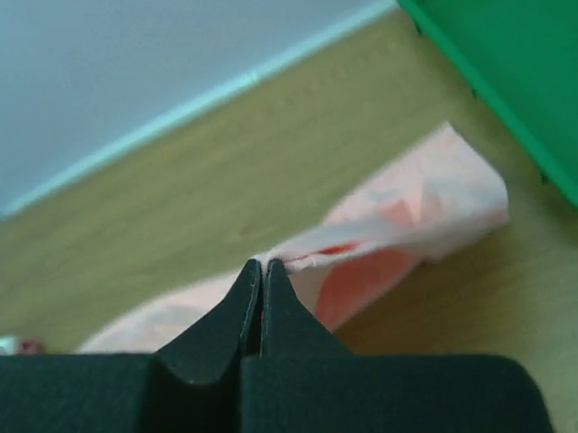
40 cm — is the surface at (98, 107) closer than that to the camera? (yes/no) no
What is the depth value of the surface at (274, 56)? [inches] 27.8 in
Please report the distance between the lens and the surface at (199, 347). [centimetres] 8.4 cm
